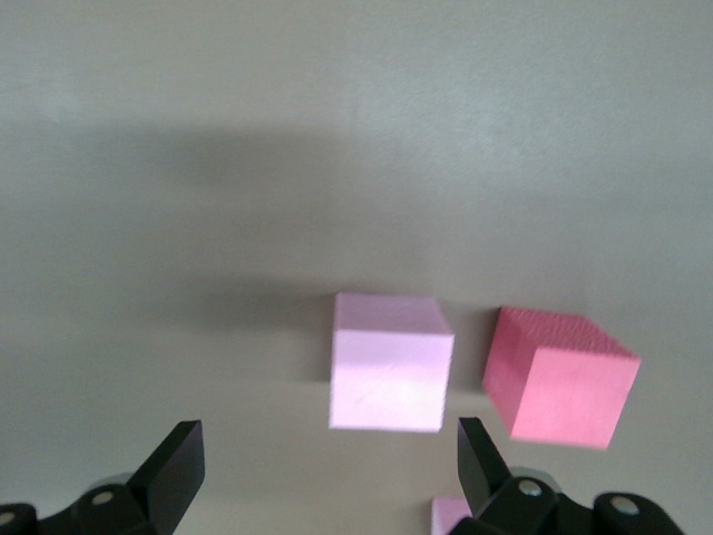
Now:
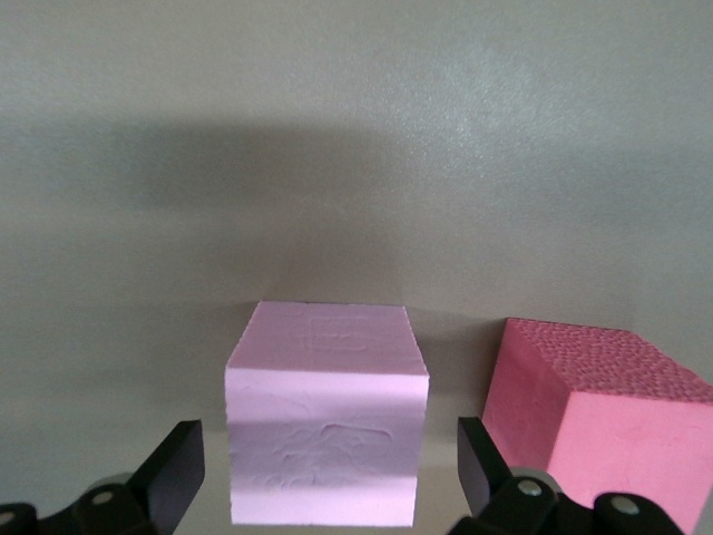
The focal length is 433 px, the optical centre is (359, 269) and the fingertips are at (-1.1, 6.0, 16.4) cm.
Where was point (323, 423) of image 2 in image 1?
[390, 365]
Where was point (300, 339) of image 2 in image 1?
[373, 315]
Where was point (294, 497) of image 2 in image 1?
[370, 411]
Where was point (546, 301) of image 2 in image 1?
[528, 295]
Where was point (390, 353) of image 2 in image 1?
[430, 323]
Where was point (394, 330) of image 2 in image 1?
[429, 311]
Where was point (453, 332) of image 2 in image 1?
[466, 316]
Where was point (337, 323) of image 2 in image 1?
[392, 307]
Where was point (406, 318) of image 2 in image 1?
[435, 304]
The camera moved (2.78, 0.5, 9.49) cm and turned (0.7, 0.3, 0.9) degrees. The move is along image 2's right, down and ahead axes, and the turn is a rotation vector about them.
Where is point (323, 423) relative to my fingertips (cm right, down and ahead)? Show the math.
In image 1: (390, 365)
Lens distortion: small
With the camera's turn undone = (390, 365) rotated by (-0.7, -0.3, -0.9) degrees = (389, 370)
Disparity in x = 389 - 323 = 66 px
Pixels from centre = 389 - 359 = 30 px
Depth = (focal length * move right - pixels from centre * move ahead) / disparity = (433 * 2.78 - 30 * 9.49) / 66 = (1203.74 - 284.7) / 66 = 919.04 / 66 = 13.9 cm
Right of the camera = (x - centre x) * depth / focal length = (323 - 359) * 13.9 / 433 = -1.2 cm
Down from the camera = (y - centre y) * depth / focal length = (423 - 269) * 13.9 / 433 = 4.9 cm
Offset = (right, down, depth) - fingertips = (-1.2, 4.9, 13.9) - (-1.1, 6.0, 16.4) = (-0.1, -1.1, -2.5) cm
Between the fingers? maybe
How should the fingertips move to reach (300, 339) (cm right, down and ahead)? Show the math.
In image 1: (373, 315)
Lens distortion: small
With the camera's turn undone = (373, 315) rotated by (-0.7, -0.3, -0.9) degrees = (372, 320)
Disparity in x = 372 - 300 = 72 px
Pixels from centre = 372 - 359 = 13 px
Depth = (focal length * move right - pixels from centre * move ahead) / disparity = (433 * 2.78 - 13 * 9.49) / 72 = (1203.74 - 123.37) / 72 = 1080.37 / 72 = 15.0 cm
Right of the camera = (x - centre x) * depth / focal length = (300 - 359) * 15.0 / 433 = -2.0 cm
Down from the camera = (y - centre y) * depth / focal length = (339 - 269) * 15.0 / 433 = 2.4 cm
Offset = (right, down, depth) - fingertips = (-2.0, 2.4, 15.0) - (-1.1, 6.0, 16.4) = (-0.9, -3.6, -1.4) cm
Between the fingers? no
